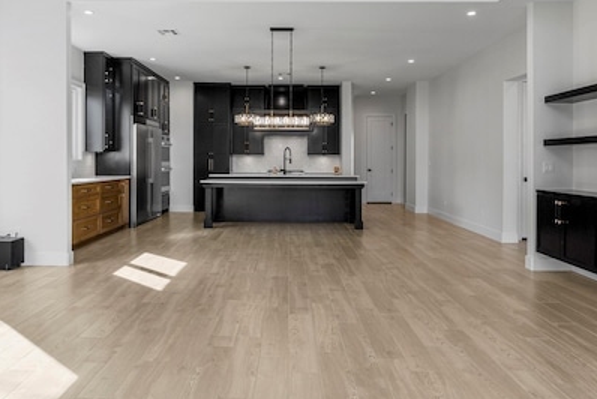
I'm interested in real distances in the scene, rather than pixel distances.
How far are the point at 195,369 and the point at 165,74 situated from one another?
305 inches

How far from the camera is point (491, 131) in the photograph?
7.22 metres

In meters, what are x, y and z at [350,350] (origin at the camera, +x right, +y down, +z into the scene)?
(0.30, 0.87, 2.94)

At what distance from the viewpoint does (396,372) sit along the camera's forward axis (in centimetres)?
264

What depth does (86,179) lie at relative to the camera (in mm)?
6901

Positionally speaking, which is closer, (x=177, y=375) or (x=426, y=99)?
(x=177, y=375)

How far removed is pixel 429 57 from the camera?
7897 mm

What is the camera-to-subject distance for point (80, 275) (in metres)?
4.79

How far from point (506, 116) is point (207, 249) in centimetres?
437

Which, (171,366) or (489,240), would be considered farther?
(489,240)

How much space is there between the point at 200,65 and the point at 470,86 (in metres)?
4.58

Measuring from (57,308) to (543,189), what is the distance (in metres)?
4.66

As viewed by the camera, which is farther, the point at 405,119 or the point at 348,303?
the point at 405,119

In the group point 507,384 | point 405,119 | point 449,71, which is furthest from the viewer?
point 405,119

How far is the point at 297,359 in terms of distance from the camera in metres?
2.80

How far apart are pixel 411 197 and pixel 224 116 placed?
4.64 m

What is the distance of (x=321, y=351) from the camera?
9.56 feet

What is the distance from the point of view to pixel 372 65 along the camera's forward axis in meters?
8.51

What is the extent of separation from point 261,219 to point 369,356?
6.01m

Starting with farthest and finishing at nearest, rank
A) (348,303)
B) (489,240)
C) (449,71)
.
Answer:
(449,71), (489,240), (348,303)

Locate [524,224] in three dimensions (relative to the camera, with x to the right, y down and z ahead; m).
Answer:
(3.09, 0.32, 6.88)

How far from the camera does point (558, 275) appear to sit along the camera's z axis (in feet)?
16.5

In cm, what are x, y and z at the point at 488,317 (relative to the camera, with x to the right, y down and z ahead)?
(134, 82, 360)
